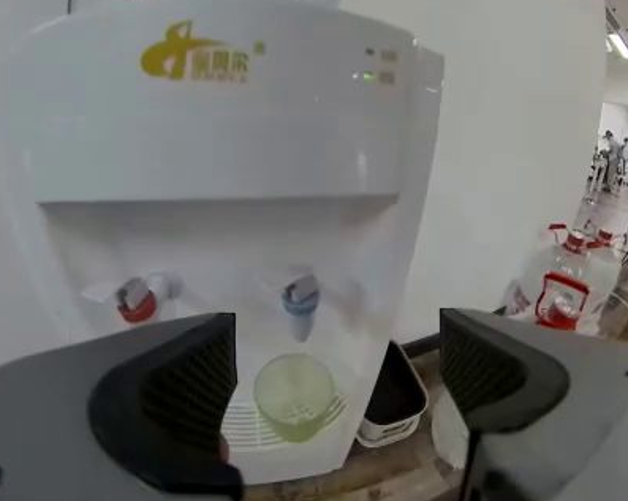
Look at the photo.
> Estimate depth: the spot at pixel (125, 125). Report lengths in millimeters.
97 millimeters
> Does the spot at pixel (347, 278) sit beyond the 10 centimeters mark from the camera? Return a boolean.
true
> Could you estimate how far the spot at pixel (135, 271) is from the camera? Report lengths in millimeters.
174 millimeters
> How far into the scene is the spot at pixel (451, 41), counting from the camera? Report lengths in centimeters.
31.7 centimeters
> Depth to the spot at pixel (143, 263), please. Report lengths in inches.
6.8 inches
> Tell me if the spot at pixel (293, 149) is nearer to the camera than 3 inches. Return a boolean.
false
